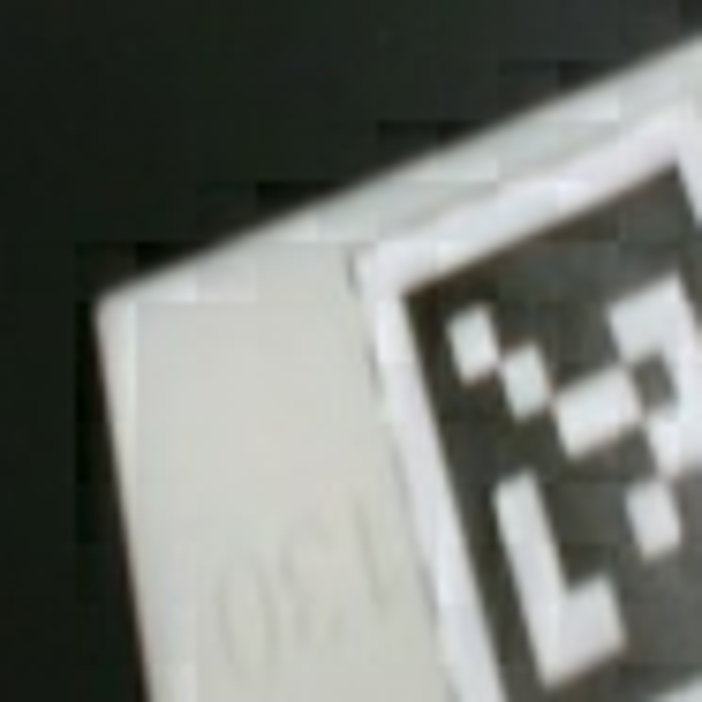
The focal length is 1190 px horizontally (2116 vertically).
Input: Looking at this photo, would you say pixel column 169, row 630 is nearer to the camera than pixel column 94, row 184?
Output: Yep
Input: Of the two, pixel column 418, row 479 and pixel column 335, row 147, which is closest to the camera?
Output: pixel column 418, row 479
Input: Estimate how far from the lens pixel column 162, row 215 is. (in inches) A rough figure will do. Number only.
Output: 9
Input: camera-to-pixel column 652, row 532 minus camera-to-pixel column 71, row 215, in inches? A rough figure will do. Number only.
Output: -7
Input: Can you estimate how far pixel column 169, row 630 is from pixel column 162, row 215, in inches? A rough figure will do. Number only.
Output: 7
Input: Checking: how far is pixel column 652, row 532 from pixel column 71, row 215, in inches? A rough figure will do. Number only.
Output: 7
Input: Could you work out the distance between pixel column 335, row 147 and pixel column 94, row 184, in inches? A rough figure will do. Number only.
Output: 2
